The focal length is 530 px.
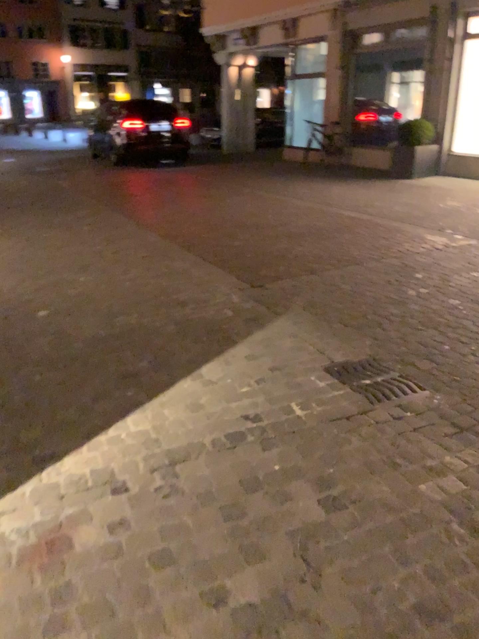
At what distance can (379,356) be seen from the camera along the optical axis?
3.14 metres

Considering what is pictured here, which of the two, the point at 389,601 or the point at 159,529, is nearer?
the point at 389,601

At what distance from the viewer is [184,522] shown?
6.09 feet

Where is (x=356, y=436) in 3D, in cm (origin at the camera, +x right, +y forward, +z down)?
(52, 236, 55)

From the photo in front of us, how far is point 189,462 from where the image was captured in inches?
86.1

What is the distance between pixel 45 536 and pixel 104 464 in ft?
1.34

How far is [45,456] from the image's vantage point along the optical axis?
2.21m

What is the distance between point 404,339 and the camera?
334cm

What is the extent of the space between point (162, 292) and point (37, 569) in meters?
2.81

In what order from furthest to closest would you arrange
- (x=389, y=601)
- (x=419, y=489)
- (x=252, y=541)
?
(x=419, y=489)
(x=252, y=541)
(x=389, y=601)

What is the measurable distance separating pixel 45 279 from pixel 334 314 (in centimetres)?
253

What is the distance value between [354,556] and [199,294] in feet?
9.13

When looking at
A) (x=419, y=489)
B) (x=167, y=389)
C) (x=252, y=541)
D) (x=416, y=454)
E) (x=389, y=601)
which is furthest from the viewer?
(x=167, y=389)

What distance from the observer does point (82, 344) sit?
3.33 meters

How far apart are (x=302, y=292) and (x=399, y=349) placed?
1175 mm

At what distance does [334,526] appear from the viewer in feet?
6.01

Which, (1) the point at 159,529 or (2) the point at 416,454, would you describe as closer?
(1) the point at 159,529

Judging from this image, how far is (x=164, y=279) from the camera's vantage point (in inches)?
181

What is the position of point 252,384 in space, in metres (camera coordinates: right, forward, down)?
(0.07, 2.84, 0.38)

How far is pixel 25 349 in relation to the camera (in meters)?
3.26

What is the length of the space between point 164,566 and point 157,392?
117cm

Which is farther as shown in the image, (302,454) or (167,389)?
(167,389)

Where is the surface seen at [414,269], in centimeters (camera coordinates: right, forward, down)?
(151, 461, -37)
